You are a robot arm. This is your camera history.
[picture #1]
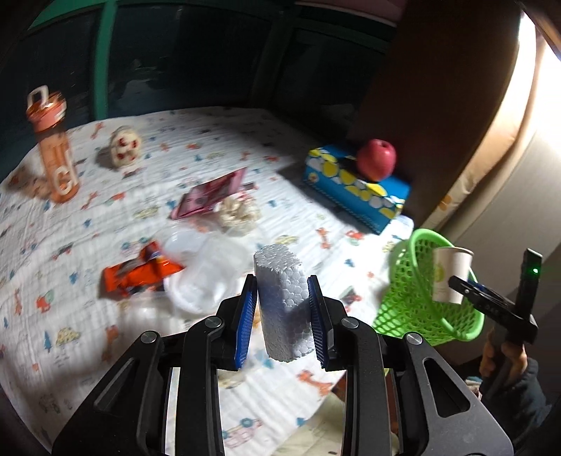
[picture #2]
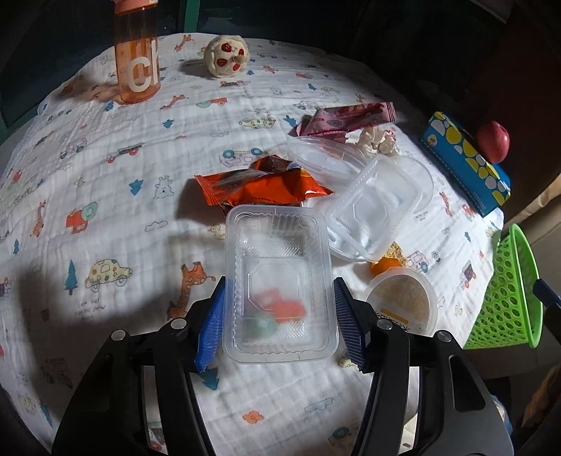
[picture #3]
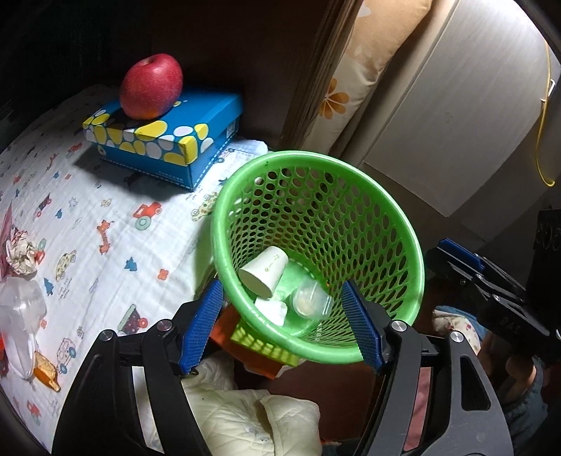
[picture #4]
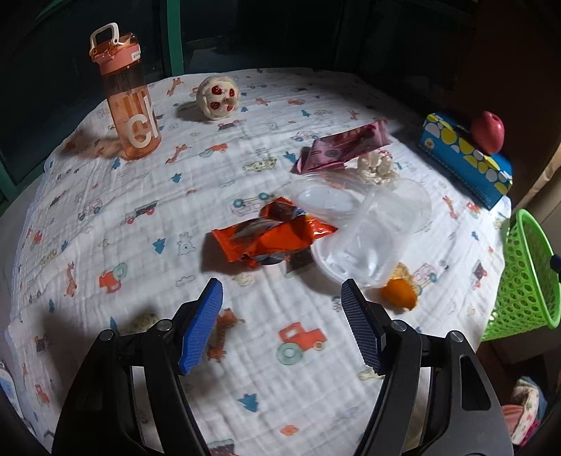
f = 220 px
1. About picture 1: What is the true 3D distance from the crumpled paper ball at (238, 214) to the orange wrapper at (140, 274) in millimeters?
168
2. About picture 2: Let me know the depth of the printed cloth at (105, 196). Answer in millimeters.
160
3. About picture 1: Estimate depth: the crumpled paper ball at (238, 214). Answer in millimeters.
324
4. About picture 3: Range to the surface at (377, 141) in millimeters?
502
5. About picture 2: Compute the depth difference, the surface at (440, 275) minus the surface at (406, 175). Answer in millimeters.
30
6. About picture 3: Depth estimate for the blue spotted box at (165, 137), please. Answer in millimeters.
197
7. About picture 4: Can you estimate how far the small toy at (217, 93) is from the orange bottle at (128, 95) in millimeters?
158
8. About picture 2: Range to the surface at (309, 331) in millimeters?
111
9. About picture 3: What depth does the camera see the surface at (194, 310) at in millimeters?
86
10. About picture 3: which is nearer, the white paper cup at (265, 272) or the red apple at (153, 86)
red apple
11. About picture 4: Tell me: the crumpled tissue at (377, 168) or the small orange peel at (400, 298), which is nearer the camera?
small orange peel
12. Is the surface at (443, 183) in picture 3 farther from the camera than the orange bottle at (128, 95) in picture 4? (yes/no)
Yes
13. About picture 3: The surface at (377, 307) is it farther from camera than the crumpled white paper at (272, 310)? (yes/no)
No
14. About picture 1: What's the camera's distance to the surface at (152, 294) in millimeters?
231
